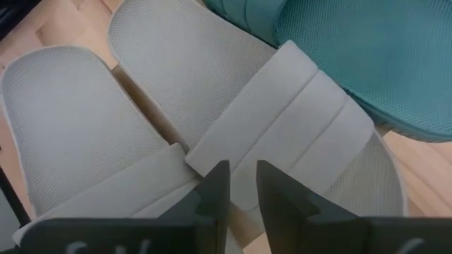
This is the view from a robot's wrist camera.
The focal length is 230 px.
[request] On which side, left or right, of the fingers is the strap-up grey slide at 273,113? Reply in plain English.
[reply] Compared with the jaws, the strap-up grey slide at 273,113 is off to the right.
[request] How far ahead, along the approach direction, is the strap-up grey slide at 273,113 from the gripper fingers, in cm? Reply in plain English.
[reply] Counting only the direction the gripper points, the strap-up grey slide at 273,113 is ahead of the jaw tips by 2.2 cm.
